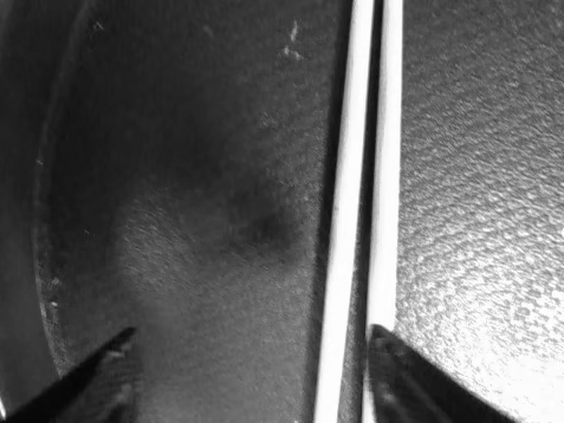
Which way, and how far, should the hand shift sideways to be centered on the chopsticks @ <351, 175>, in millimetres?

27 mm right

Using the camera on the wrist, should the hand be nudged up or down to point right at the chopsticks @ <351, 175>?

Up

